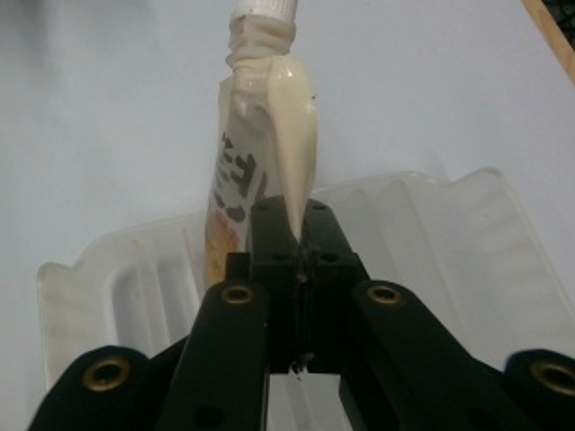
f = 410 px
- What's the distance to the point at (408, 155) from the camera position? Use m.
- 0.329 meters
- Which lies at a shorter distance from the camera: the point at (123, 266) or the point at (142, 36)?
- the point at (123, 266)
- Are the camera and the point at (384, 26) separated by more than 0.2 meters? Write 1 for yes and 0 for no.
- 1
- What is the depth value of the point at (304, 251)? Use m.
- 0.087 meters
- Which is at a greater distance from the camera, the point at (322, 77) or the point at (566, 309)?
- the point at (322, 77)
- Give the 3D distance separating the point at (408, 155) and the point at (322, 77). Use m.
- 0.095 meters
